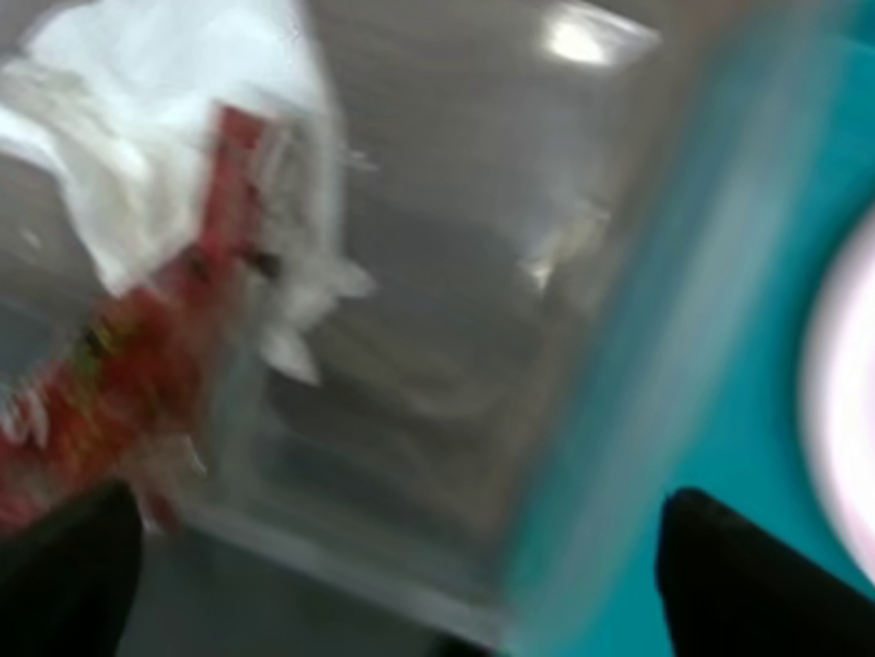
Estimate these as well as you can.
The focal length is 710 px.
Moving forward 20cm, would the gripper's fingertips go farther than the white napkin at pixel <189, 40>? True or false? true
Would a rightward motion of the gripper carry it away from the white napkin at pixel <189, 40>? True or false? true
